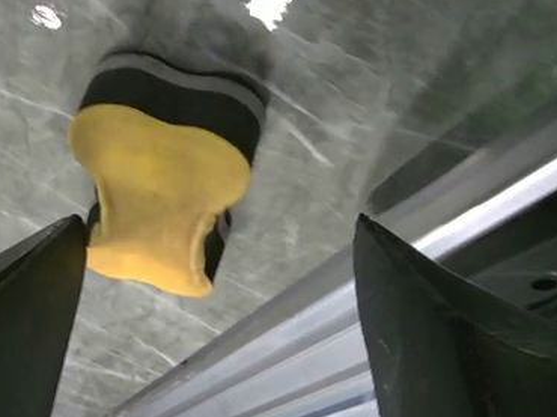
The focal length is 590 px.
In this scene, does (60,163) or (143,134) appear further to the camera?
(60,163)

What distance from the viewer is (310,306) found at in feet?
0.67

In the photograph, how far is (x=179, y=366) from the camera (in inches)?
11.08

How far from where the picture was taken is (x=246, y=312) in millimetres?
217

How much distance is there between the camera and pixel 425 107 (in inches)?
4.78

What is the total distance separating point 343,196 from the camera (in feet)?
0.49

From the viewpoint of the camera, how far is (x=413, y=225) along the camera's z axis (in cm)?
15.8

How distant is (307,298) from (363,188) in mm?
65

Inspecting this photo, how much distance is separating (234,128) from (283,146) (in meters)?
0.03

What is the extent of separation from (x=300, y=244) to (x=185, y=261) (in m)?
0.04

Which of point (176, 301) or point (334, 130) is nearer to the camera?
point (334, 130)

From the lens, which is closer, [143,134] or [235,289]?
[143,134]

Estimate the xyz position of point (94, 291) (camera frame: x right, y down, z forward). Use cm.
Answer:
(-7.0, 3.1, 22.1)

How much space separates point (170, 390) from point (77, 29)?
238 mm

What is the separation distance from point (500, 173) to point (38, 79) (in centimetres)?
10.7

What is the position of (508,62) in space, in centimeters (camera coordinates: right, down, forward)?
(4.2, -2.7, 11.0)

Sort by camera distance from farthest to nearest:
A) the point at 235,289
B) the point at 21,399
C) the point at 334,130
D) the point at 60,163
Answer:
the point at 235,289, the point at 60,163, the point at 334,130, the point at 21,399

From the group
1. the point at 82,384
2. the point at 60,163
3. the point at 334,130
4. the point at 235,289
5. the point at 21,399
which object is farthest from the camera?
the point at 82,384

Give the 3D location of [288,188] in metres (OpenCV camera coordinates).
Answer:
(0.002, -0.005, 0.151)

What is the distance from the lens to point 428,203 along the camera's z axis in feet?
0.49

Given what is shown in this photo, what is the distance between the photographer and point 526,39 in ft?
0.34

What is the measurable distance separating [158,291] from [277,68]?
0.12 metres

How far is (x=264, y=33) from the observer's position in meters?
0.11
